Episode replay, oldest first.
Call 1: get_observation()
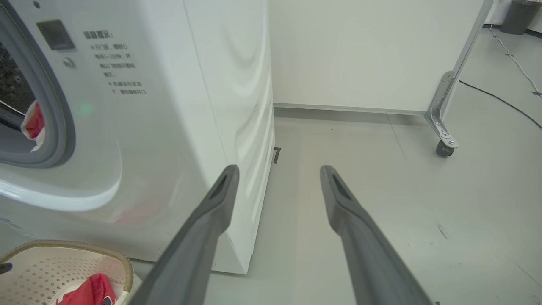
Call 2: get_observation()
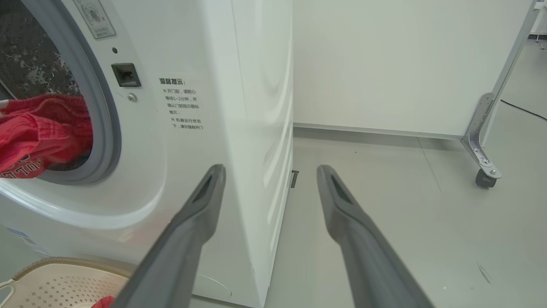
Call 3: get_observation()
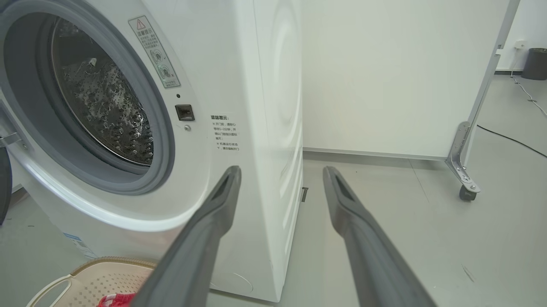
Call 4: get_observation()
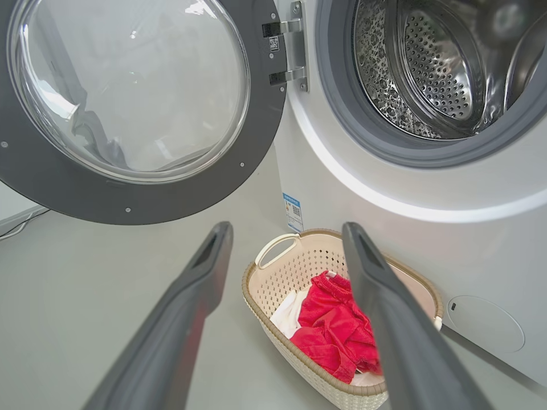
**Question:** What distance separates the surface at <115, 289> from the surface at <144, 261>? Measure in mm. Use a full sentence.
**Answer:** The direct distance between the surface at <115, 289> and the surface at <144, 261> works out to 96 millimetres.

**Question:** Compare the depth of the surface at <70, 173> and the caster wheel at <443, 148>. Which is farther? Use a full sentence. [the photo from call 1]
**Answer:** Comparing how far the surface at <70, 173> and the caster wheel at <443, 148> are from the camera, the farther is the caster wheel at <443, 148>.

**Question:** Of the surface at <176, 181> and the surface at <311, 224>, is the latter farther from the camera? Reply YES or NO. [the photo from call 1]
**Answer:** YES

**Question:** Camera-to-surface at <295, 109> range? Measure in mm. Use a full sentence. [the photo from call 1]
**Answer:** The surface at <295, 109> sits 958 millimetres from the camera.

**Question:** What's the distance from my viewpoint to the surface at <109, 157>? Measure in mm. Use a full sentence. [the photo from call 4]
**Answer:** The surface at <109, 157> is at a depth of 388 millimetres.

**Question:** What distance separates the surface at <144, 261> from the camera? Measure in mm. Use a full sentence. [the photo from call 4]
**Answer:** The distance from the camera to the surface at <144, 261> is 761 millimetres.

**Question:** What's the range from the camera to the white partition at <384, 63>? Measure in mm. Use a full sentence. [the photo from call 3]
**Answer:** The distance between the lens and the white partition at <384, 63> is 712 millimetres.

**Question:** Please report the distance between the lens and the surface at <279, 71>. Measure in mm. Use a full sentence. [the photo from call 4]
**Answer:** The z-distance from the camera to the surface at <279, 71> is 467 millimetres.

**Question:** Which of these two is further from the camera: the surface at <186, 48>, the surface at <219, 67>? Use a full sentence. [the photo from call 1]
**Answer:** Comparing the surface at <219, 67> and the surface at <186, 48>, the more distant object is the surface at <219, 67>.

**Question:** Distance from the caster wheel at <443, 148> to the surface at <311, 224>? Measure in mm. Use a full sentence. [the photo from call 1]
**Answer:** Measured point to point, the surface at <311, 224> and the caster wheel at <443, 148> are 532 millimetres apart.

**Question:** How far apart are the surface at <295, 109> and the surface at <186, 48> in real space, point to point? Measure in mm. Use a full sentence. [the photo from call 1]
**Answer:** Taking depth into account, the surface at <295, 109> and the surface at <186, 48> are 823 millimetres apart.

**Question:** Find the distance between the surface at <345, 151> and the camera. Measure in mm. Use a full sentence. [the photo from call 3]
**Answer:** The surface at <345, 151> has a depth from the camera of 932 millimetres.

